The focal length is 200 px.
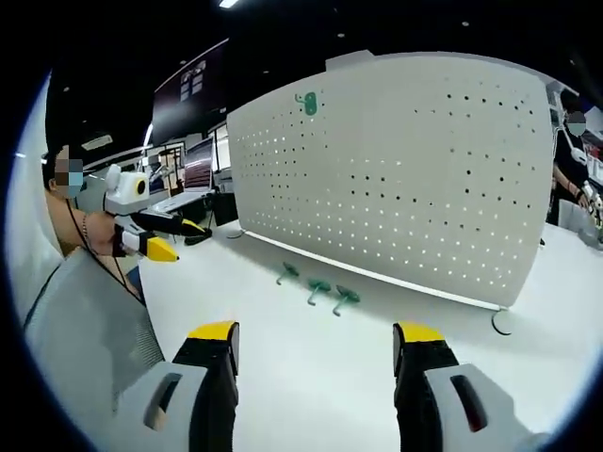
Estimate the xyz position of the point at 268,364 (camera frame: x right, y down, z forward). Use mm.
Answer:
(-53, 161, 197)

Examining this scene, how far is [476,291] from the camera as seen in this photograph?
228 mm

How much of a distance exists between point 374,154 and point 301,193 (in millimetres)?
172

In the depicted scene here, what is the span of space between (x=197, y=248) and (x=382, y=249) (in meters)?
0.502

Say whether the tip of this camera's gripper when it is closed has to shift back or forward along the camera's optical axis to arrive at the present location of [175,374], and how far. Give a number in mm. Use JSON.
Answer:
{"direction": "back", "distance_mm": 85}

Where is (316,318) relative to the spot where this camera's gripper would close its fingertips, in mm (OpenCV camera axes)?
(-6, 71, 142)

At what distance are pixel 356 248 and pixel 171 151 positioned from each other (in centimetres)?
547.2

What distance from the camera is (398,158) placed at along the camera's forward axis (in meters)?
0.255

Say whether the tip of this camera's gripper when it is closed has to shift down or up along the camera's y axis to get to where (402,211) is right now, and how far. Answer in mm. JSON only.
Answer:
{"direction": "up", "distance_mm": 86}

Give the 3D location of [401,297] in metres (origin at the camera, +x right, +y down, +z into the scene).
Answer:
(0.147, 0.108, 0.293)

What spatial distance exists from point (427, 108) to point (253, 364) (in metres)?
0.399

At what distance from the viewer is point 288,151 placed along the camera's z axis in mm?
378

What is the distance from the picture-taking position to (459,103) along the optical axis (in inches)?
6.50

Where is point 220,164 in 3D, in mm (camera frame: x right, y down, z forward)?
(-2531, -1836, 4812)

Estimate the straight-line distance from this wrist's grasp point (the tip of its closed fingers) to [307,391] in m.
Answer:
0.122

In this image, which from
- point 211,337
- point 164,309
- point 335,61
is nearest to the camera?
point 211,337

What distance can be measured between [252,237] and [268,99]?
1.245ft

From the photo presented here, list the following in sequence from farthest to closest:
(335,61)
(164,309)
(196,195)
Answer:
(335,61) → (196,195) → (164,309)

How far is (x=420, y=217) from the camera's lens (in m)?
0.263

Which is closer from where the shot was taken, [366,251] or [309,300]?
[309,300]

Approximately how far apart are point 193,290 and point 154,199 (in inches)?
167.90

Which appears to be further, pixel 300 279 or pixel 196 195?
pixel 196 195

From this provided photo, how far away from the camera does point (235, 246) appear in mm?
519

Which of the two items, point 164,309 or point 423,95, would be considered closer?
point 423,95

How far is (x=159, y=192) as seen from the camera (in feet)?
11.271

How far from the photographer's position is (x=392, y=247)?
12.18 inches

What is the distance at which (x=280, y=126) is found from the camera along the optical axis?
14.53 inches
